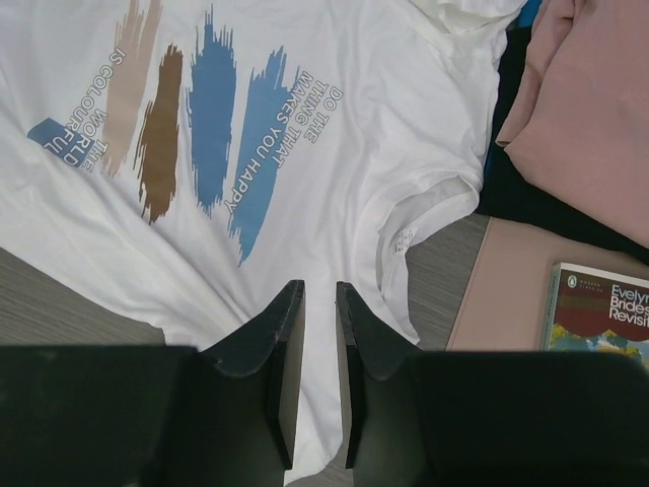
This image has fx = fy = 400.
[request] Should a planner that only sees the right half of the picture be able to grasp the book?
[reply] Yes
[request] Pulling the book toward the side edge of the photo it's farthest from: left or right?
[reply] Left
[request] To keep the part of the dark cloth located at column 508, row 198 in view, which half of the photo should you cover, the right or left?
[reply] Left
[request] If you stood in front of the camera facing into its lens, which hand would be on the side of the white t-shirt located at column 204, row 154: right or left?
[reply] Right
